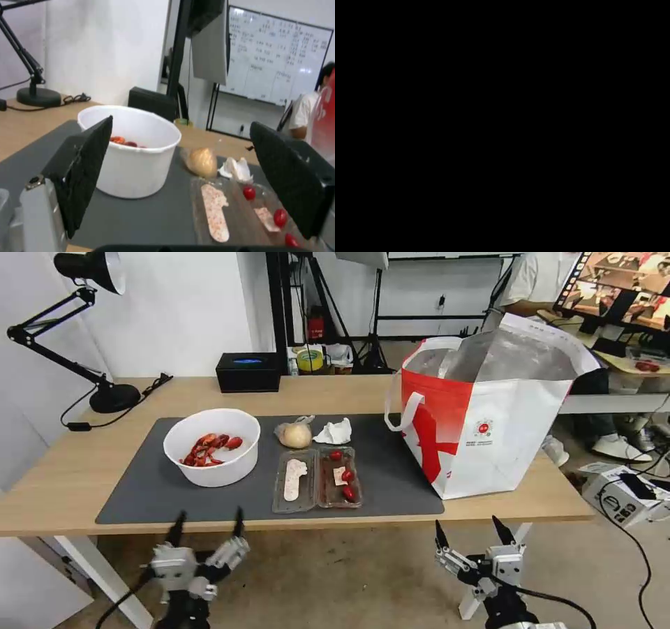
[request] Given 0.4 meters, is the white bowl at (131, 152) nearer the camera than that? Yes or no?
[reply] Yes.
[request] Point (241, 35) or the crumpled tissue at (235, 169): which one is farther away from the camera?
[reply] Point (241, 35).
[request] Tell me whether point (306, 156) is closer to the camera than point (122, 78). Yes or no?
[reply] Yes.
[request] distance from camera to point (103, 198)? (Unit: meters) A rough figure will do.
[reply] 0.33 meters.
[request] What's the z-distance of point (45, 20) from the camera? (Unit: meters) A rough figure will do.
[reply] 0.82 meters.
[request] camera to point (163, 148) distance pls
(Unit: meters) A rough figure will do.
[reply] 0.33 meters.
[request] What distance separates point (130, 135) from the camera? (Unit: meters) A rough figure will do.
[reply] 0.50 meters.
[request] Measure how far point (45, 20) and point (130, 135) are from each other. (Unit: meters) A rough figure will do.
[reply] 0.68 meters.
